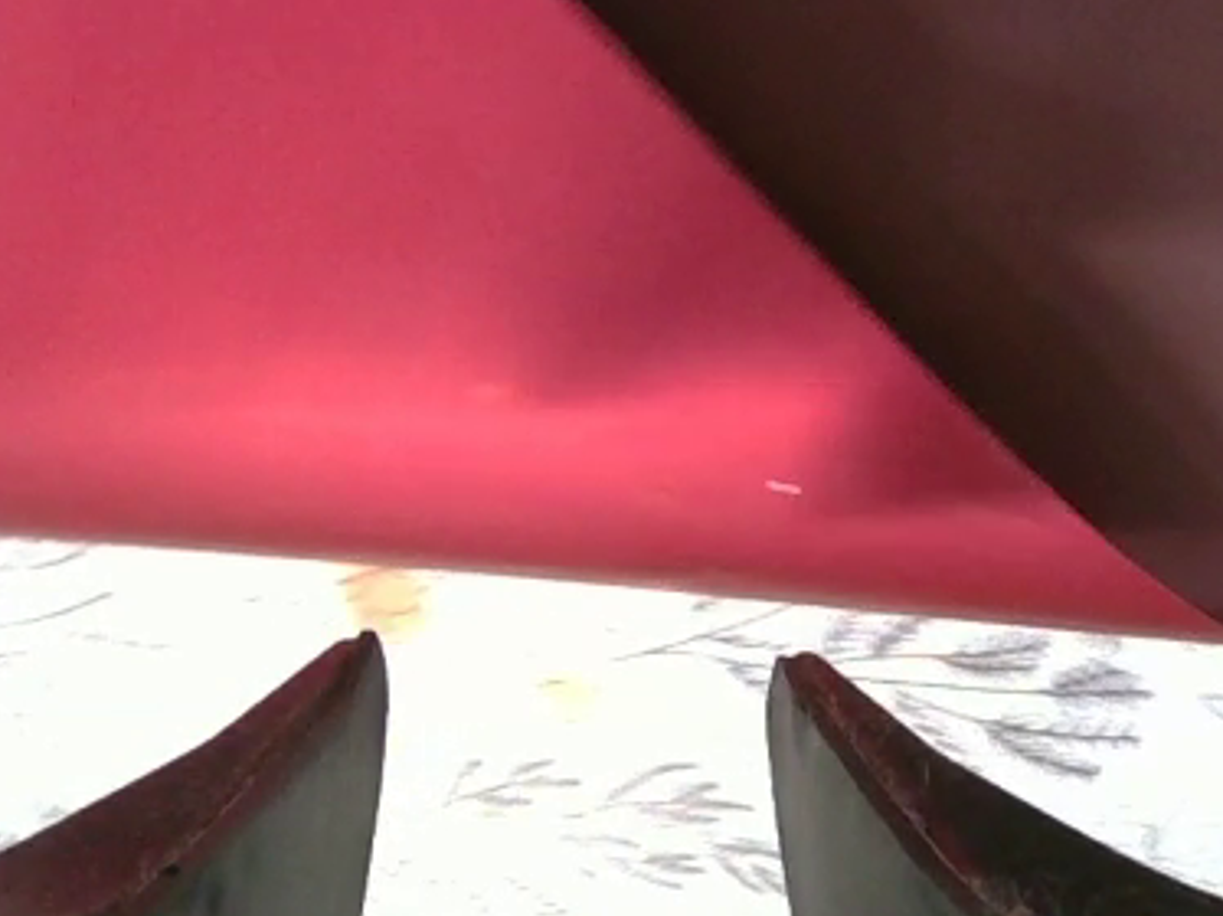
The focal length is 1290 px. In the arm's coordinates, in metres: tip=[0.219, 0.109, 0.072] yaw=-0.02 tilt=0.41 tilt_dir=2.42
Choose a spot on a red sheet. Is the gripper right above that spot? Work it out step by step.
Red sheet: at (70, 135)
Going straight down, the gripper lands at: (686, 457)
Gap right in the picture ~ -0.095 m
Gap up in the picture ~ 0.038 m
Picture right, in the arm's axes = (cos(yaw), sin(yaw)) = (cos(-0.02), sin(-0.02)) = (1.000, -0.020)
Picture up, in the arm's axes = (-sin(yaw), cos(yaw)) = (0.020, 1.000)
Move = gap right * picture right + gap up * picture up = -0.095 * (1.000, -0.020) + 0.038 * (0.020, 1.000) = (-0.094, 0.040) m
Goal = tip + move = (0.219, 0.109) + (-0.094, 0.040) = (0.125, 0.149) m
Distance to move = sqrt((-0.094)**2 + 0.040**2) = 0.102 m
Lined up (within 0.02 m)? 0.102 >= 0.02, so no
